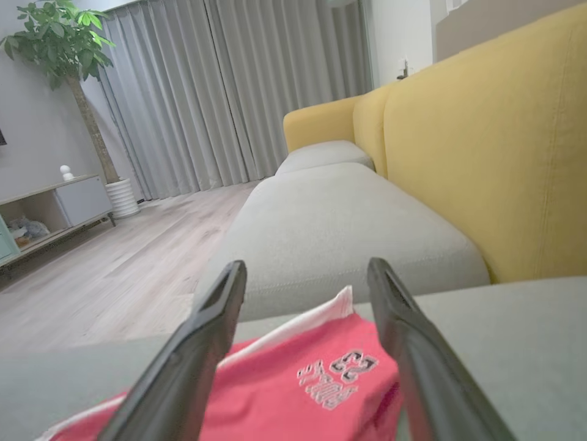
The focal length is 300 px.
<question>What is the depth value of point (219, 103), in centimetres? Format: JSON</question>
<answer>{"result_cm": 348.7}</answer>
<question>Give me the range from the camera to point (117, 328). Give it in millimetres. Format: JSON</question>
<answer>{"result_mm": 1137}</answer>
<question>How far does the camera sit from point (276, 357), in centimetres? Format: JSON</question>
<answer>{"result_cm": 26.8}</answer>
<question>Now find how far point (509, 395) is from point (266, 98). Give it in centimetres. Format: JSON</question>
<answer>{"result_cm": 357.6}</answer>
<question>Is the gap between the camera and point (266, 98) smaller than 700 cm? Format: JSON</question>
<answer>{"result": true}</answer>
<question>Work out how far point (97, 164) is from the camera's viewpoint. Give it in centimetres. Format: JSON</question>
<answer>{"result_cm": 323.1}</answer>
